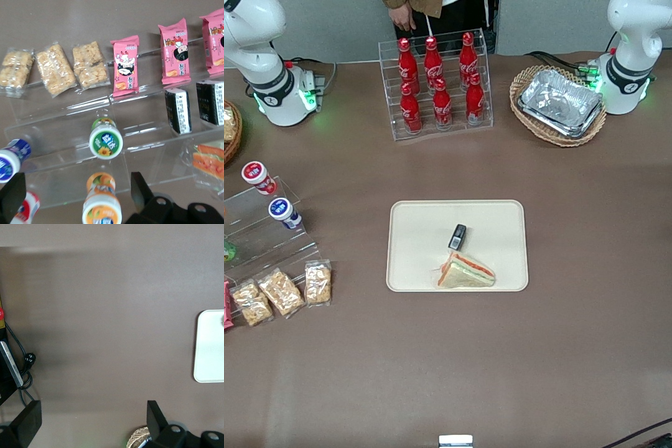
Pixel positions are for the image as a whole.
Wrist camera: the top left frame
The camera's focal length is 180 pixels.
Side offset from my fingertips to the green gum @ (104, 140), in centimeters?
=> right: 3.1 centimeters
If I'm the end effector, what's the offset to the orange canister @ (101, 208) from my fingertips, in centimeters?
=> right: 2.3 centimeters, down: 8.8 centimeters, forward: 7.7 centimeters
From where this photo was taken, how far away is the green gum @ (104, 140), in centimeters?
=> 29.3 centimeters
